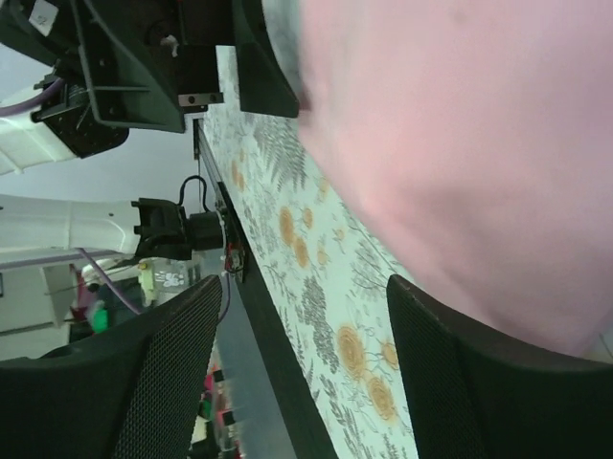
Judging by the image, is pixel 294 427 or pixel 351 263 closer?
pixel 351 263

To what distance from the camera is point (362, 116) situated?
19.2 centimetres

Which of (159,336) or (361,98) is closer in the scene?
(159,336)

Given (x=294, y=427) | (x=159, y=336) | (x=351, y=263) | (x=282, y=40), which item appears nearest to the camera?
(x=159, y=336)

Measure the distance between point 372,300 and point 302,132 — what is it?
0.140 meters

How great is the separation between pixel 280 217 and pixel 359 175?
8.00 inches

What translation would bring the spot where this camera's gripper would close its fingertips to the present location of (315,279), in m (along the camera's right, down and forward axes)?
(0.009, 0.021, 0.178)

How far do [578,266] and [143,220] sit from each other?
1.717ft

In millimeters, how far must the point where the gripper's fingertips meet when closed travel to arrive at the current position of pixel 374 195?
65

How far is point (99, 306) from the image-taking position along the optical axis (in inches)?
102.97

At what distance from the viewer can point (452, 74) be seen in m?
0.139

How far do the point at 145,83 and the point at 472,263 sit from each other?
7.84 inches

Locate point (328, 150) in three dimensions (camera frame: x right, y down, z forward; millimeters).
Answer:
(14, -53, 241)

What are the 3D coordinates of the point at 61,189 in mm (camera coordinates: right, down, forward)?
(-516, -93, 785)

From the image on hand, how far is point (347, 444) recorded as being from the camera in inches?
12.00

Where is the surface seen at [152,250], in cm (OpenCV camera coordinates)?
(-22.4, 2.4, 54.5)

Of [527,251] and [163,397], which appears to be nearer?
[163,397]

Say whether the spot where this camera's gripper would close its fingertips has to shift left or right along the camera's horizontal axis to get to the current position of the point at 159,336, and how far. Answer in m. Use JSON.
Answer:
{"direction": "left", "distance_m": 0.033}

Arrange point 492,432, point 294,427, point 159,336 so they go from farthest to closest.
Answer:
point 294,427, point 159,336, point 492,432

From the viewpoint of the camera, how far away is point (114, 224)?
0.508 m

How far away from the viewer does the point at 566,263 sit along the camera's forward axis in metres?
0.127

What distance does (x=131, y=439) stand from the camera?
0.075m

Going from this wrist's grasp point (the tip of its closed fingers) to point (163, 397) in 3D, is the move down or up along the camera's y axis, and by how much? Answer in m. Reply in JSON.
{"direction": "down", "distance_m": 0.021}

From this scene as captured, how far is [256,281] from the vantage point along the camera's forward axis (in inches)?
20.25

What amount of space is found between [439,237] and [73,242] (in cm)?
49.1

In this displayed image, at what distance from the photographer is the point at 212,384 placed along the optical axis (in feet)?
3.099
